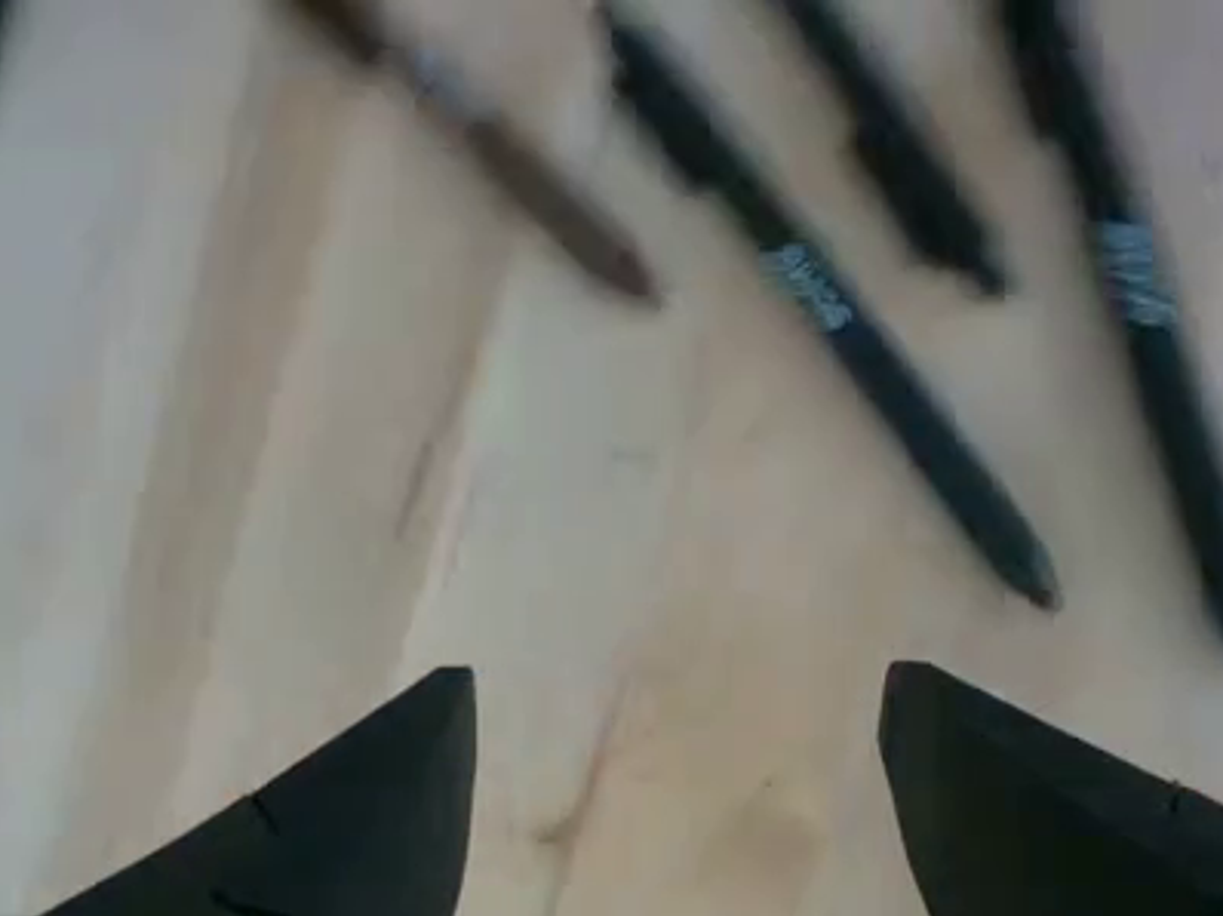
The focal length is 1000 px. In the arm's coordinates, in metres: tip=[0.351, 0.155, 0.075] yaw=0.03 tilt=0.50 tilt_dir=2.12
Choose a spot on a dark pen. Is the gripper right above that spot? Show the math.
Dark pen: pixel (656, 90)
Spot straight below the gripper: (776, 681)
Offset right in the image: about -0.022 m
Offset up in the image: about 0.116 m
Image right, in the arm's axes = (cos(yaw), sin(yaw)) = (cos(0.03), sin(0.03)) = (1.000, 0.030)
Image up, in the arm's axes = (-sin(yaw), cos(yaw)) = (-0.030, 1.000)
Move = offset right * image right + offset up * image up = -0.022 * (1.000, 0.030) + 0.116 * (-0.030, 1.000) = (-0.025, 0.115) m
Goal = tip + move = (0.351, 0.155) + (-0.025, 0.115) = (0.326, 0.270) m
Length of the move = sqrt((-0.025)^2 + 0.115^2) = 0.118 m
Lined up (within 0.02 m)? 0.118 >= 0.02, so no
